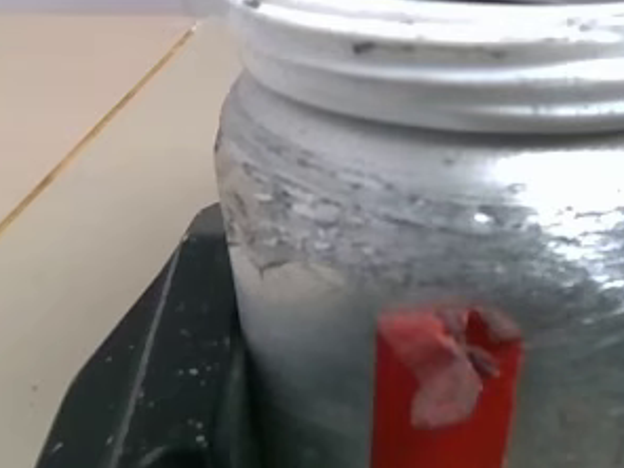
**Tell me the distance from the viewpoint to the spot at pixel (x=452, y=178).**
2.1 inches.

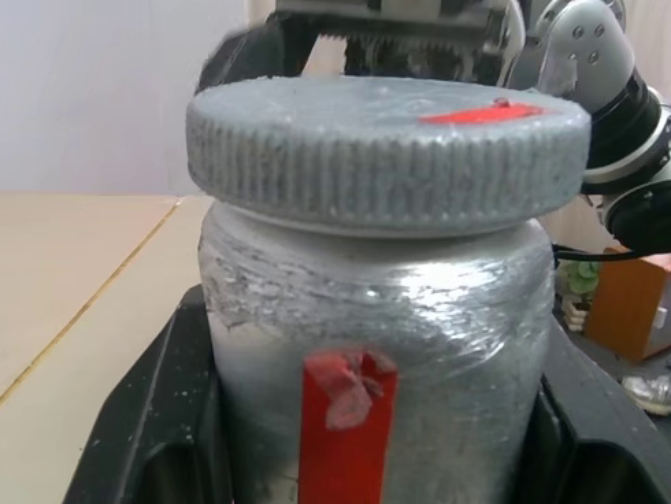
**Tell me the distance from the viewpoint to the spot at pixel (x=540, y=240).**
2.5 inches.

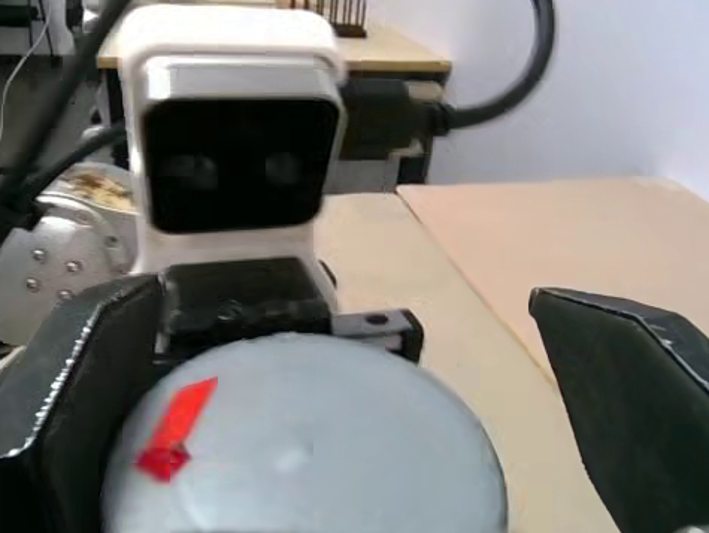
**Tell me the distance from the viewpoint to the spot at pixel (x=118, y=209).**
7.9 inches.

